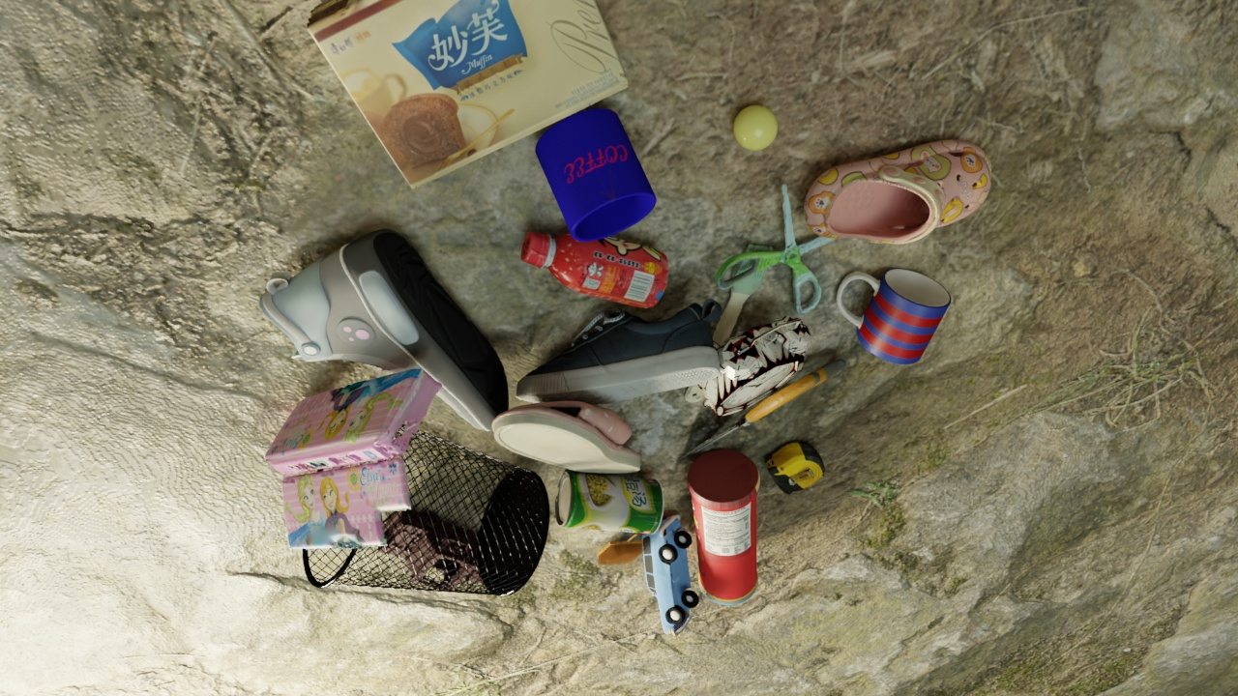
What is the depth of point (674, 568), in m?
1.118
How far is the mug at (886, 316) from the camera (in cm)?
95.8
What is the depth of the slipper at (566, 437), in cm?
94.0
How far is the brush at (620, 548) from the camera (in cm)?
112.0
